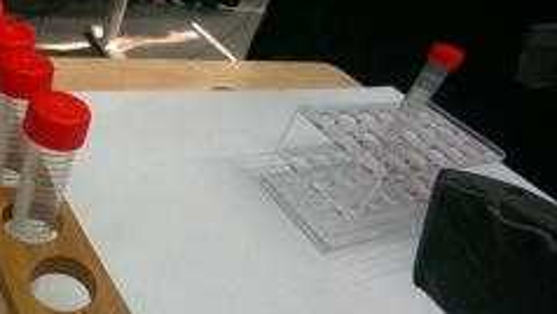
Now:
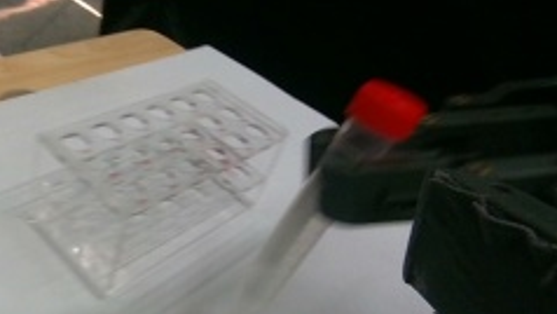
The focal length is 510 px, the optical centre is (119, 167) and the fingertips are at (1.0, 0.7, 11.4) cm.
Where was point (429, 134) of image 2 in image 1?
out of view
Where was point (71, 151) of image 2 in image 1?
[328, 123]
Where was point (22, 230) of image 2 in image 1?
[255, 188]
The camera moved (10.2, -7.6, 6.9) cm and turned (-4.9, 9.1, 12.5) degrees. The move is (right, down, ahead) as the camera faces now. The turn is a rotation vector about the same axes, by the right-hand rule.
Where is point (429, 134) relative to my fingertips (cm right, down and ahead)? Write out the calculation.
Same point in image 1: out of view, so can't triangulate
Estimated depth ≈ 19.4 cm
Right of the camera = (x − centre x) × depth / focal length = (429 − 119) × 19.4 / 510 = 11.8 cm
Down from the camera = (y − centre y) × depth / focal length = (134 − 167) × 19.4 / 510 = -1.3 cm
From the fingertips = (right, down, depth) − fingertips = (11.8, -1.3, 19.4) − (1.0, 0.7, 11.4) = (10.8, -2.0, 8.0) cm
Would the fingertips close on that exact spot? no
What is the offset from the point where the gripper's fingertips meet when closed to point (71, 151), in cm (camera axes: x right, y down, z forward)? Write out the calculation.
Same point in image 1: (328, 123)
Lens distortion: small
Corrected for the turn = (328, 123) rotated by (4.9, -9.1, -12.5) degrees = (223, 48)
Disparity in x = 223 − 71 = 152 px
Pixels from centre = 223 − 119 = 104 px
Depth = (focal length × move right − pixels from centre × move ahead) / disparity = (510 × 10.2 − 104 × 6.9) / 152 = (5202 − 717.6) / 152 = 4484.4 / 152 = 29.5 cm
Right of the camera = (x − centre x) × depth / focal length = (71 − 119) × 29.5 / 510 = -2.8 cm
Down from the camera = (y − centre y) × depth / focal length = (151 − 167) × 29.5 / 510 = -0.9 cm
From the fingertips = (right, down, depth) − fingertips = (-2.8, -0.9, 29.5) − (1.0, 0.7, 11.4) = (-3.8, -1.6, 18.1) cm
Would the fingertips close on that exact spot? no
